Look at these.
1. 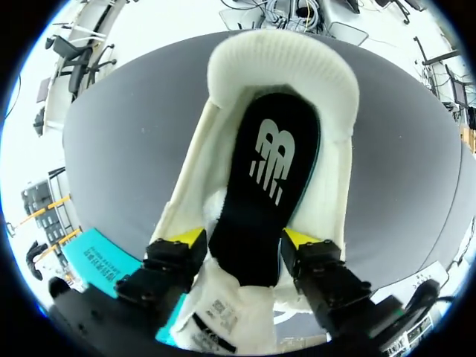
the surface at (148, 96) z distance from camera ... 16 centimetres
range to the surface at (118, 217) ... 24 centimetres
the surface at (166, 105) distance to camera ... 16 centimetres
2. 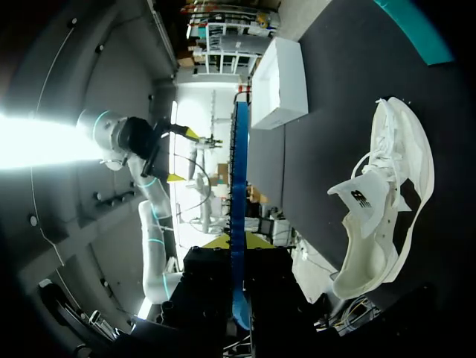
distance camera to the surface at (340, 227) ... 29 centimetres
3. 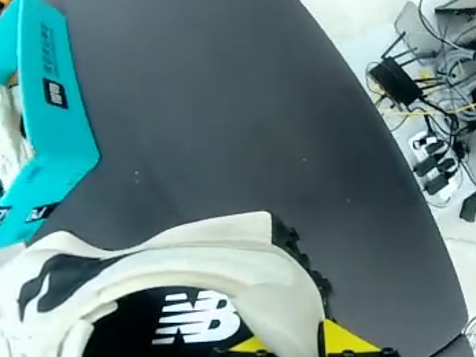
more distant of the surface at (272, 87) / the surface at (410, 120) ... The surface at (410, 120)
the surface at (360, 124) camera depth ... 37 centimetres
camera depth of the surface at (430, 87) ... 89 centimetres
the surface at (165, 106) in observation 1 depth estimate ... 16 centimetres
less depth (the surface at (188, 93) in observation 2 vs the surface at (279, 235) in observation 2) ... The surface at (279, 235) in observation 2
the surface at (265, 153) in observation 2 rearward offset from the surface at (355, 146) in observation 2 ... 64 centimetres
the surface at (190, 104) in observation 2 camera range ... 456 centimetres
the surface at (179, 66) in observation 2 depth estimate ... 411 centimetres
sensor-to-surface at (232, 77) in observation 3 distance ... 41 centimetres
